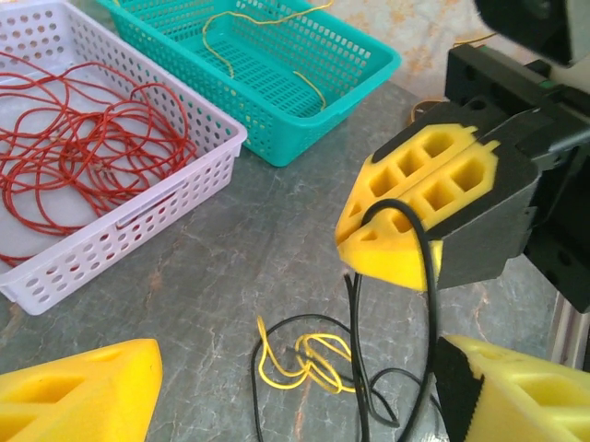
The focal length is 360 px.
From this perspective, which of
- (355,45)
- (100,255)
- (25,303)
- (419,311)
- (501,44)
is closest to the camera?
(25,303)

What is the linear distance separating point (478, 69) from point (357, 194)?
0.069m

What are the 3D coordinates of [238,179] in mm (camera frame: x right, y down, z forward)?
(-64, -52, 443)

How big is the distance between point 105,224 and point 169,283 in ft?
0.306

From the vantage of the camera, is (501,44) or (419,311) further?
(501,44)

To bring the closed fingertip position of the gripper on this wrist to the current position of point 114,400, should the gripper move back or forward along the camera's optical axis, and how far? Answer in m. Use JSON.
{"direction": "back", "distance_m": 0.020}

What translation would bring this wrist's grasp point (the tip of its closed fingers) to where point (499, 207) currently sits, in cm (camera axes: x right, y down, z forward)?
(6.4, -3.9, 1.9)

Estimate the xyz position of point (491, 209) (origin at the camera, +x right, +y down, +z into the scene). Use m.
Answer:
(0.063, -0.004, 0.113)

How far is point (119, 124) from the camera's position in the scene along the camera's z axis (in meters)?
0.437

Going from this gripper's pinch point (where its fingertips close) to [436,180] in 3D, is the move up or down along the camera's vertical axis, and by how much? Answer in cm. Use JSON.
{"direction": "up", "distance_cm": 4.9}

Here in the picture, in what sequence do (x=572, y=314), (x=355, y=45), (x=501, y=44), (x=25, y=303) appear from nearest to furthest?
(x=25, y=303), (x=572, y=314), (x=355, y=45), (x=501, y=44)

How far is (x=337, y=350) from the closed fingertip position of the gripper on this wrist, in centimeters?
26.5

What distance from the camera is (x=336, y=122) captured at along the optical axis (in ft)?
1.666

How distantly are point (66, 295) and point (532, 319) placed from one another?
1.580 ft

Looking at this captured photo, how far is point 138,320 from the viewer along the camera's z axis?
12.52 inches

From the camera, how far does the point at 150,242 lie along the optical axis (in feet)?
1.203

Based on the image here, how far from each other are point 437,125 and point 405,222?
0.040m

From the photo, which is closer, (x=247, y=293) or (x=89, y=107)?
(x=247, y=293)

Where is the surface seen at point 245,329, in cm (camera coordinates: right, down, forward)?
(-4.1, 9.9, 33.4)

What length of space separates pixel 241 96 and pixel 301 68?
24.3 centimetres

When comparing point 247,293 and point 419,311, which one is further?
point 419,311

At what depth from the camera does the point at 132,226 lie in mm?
321

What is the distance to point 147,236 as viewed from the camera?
355mm

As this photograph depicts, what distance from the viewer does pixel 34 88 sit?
45.3 centimetres

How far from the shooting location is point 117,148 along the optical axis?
1.402 feet

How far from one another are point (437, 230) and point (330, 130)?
1.463ft

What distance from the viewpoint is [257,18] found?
597 mm
